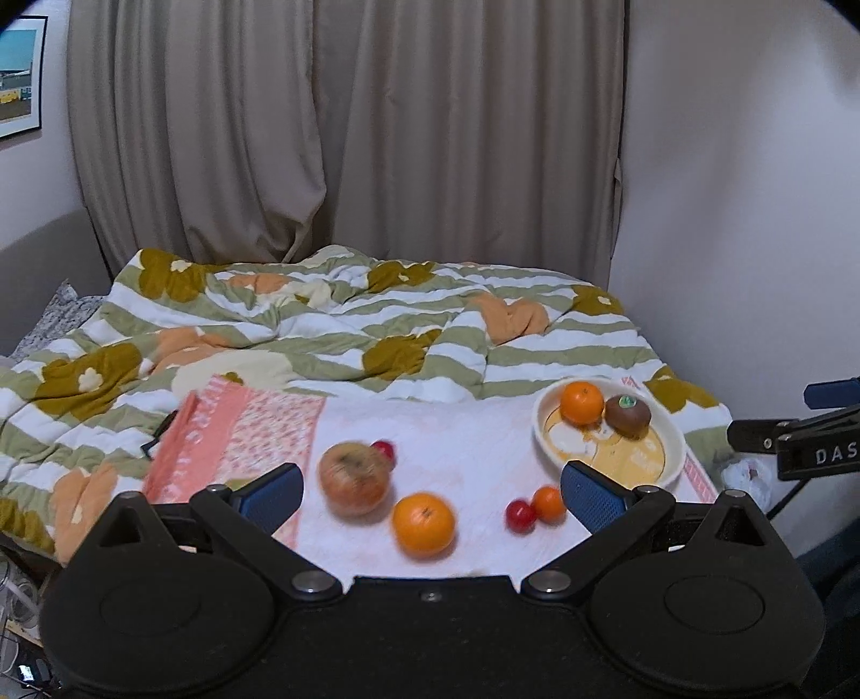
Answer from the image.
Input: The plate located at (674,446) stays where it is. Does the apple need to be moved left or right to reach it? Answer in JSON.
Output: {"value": "right"}
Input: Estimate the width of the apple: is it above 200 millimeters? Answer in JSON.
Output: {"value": false}
